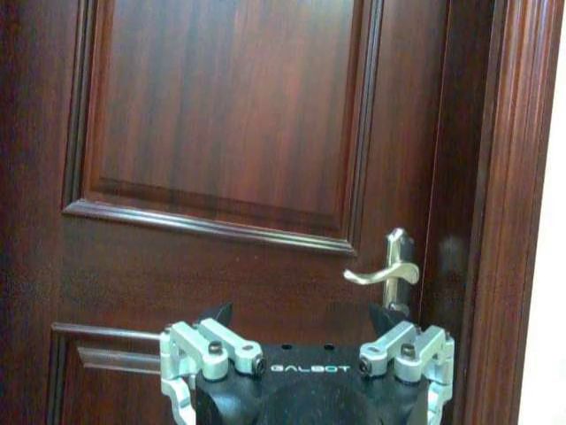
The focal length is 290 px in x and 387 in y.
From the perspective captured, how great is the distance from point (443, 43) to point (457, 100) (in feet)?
0.29

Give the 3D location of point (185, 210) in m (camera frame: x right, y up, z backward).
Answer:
(-0.157, 0.008, -0.444)

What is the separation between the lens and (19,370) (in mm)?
426

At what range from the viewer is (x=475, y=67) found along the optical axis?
1.354 ft

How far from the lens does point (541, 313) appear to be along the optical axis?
407mm

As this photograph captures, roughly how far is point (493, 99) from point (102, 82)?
54.4 centimetres

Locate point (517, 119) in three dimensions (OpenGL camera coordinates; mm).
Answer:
(295, 95, -373)

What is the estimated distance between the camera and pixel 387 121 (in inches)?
18.52

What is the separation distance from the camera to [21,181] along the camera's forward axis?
414 millimetres

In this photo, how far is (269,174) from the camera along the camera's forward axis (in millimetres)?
455

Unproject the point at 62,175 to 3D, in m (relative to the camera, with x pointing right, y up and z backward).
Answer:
(-0.329, 0.046, -0.420)

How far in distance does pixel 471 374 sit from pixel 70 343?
56.7 cm

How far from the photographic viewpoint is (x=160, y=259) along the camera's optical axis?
443 millimetres

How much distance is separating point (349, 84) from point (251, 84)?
15.5cm

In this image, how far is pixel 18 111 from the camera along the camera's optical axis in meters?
0.41

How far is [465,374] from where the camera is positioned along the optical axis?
380 millimetres

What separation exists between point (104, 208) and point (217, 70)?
0.748 feet

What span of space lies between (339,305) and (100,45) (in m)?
0.46
